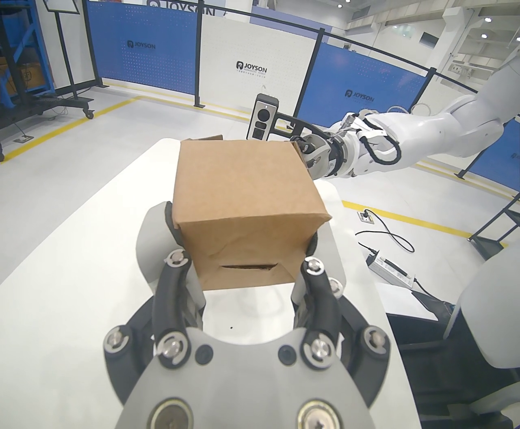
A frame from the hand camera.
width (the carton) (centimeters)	7.8
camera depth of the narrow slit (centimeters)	12.4
